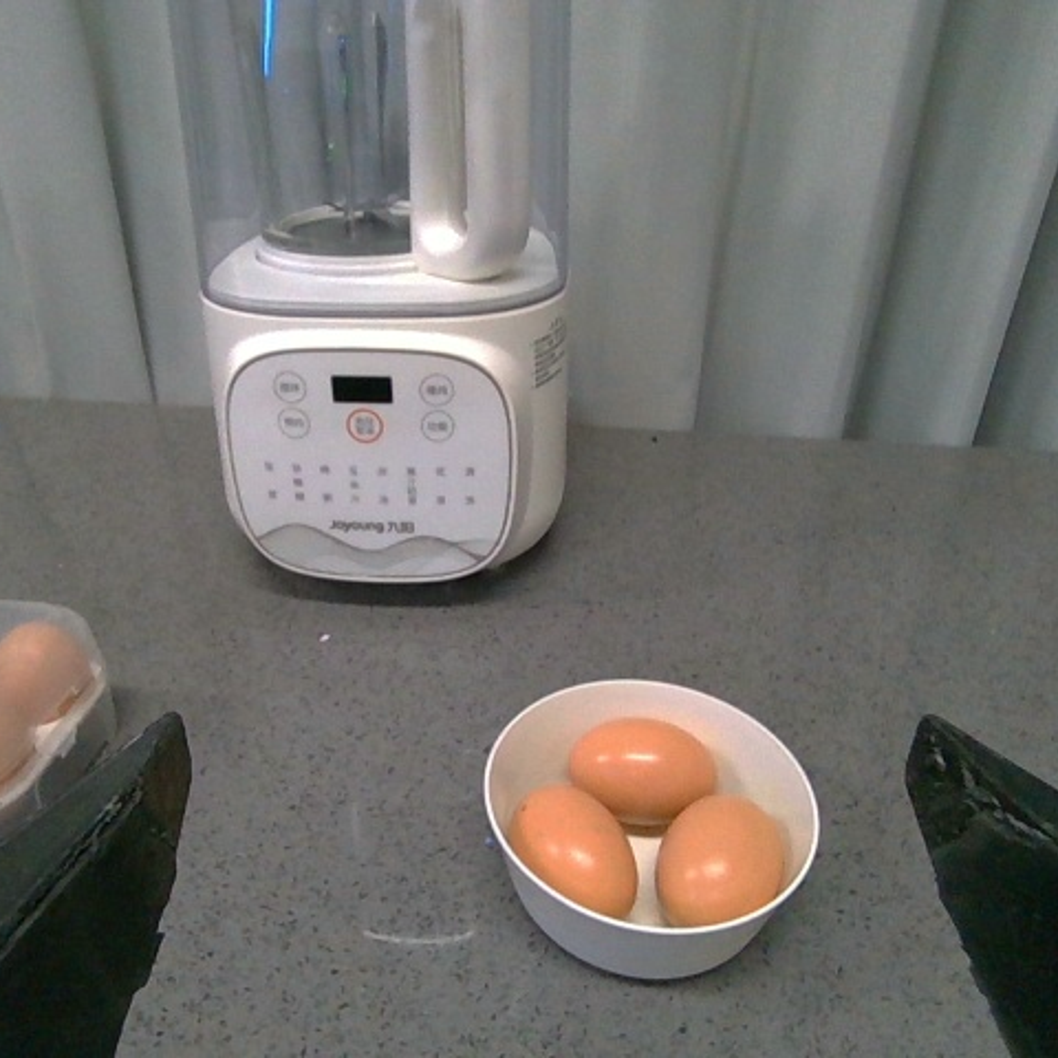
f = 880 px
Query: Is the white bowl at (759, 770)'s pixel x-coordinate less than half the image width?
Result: no
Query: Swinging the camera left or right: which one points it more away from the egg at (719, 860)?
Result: left
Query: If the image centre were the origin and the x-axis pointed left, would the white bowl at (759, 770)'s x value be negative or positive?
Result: negative
